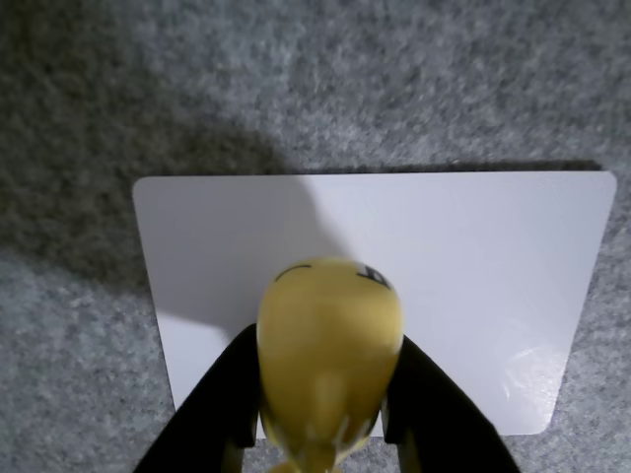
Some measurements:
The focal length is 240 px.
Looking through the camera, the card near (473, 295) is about 5.0 in away.
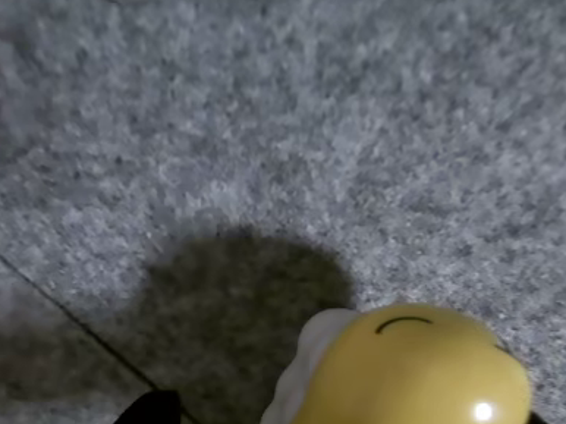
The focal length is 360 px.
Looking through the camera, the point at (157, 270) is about 4.0 in away.
